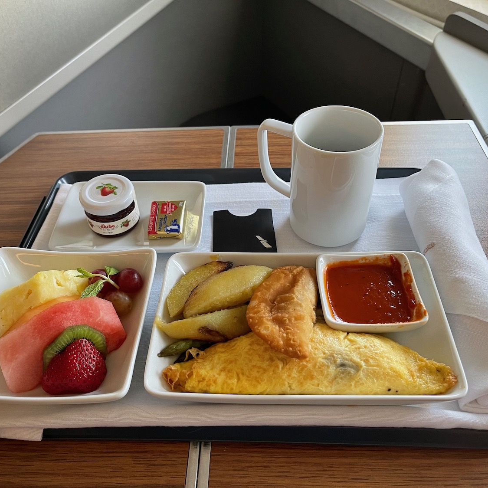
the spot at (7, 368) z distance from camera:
347 mm.
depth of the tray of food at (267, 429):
336 mm.
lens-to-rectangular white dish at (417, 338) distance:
363 mm.
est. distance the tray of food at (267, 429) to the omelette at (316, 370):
49 mm.
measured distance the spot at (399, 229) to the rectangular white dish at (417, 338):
124 mm.
